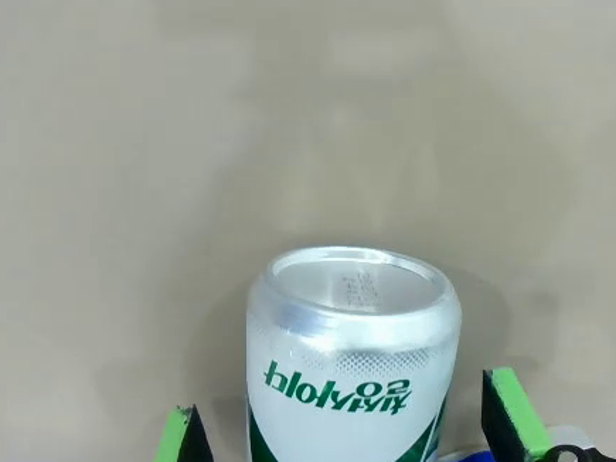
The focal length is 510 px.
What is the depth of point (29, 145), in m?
0.132
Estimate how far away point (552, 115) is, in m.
0.146
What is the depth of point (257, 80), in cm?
13.5
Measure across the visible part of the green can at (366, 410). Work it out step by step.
Actual size ≈ 4.8 cm
Edges: (247, 410), (445, 410)
Size in the image = 445 − 247 = 198 px
